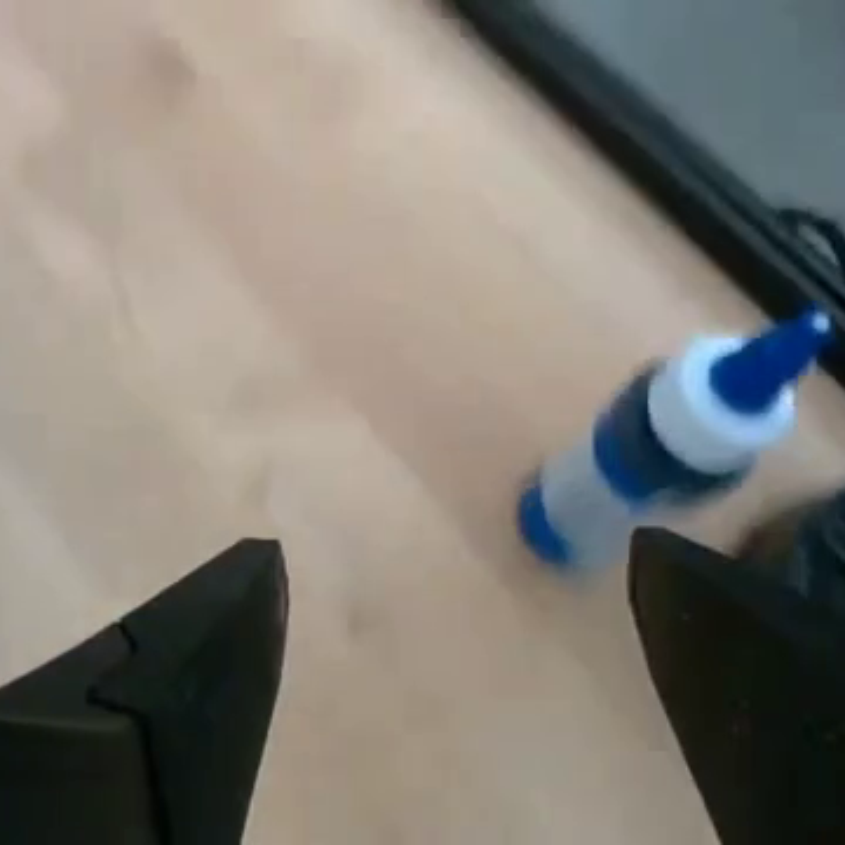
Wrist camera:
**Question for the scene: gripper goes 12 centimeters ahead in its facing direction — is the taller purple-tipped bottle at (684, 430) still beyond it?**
No

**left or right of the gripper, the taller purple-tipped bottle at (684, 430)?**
Right

